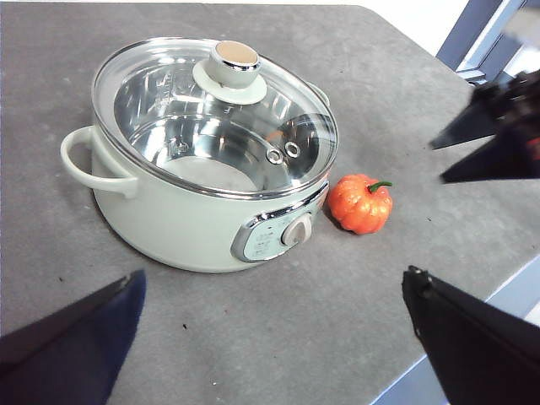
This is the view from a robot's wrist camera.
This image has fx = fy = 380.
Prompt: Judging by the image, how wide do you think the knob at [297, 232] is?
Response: About 1.4 in.

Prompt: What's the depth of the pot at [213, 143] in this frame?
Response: Close to 19.7 in.

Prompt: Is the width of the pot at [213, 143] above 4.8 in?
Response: yep

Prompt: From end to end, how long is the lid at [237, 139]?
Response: It's about 9.3 in long.

